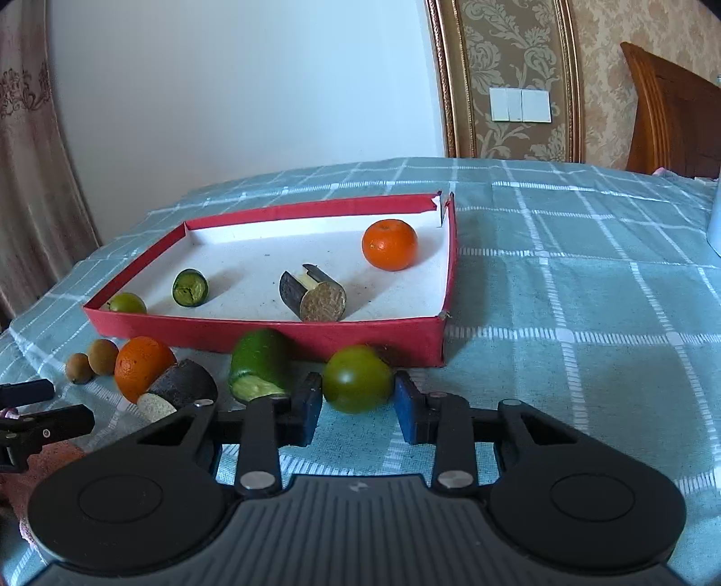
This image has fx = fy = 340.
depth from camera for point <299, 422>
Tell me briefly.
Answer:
Roughly 9.1 cm from the viewpoint.
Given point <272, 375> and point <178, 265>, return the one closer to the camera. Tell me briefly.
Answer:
Going with point <272, 375>.
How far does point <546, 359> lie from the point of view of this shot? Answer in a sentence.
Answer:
I'd estimate 16.5 cm.
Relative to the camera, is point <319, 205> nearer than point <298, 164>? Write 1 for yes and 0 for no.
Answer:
1
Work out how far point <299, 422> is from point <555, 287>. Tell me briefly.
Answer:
approx 20.8 cm
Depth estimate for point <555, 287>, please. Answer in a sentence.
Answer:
It's about 21.5 cm away.
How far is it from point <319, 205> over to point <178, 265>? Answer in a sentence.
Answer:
My estimate is 17.7 cm.
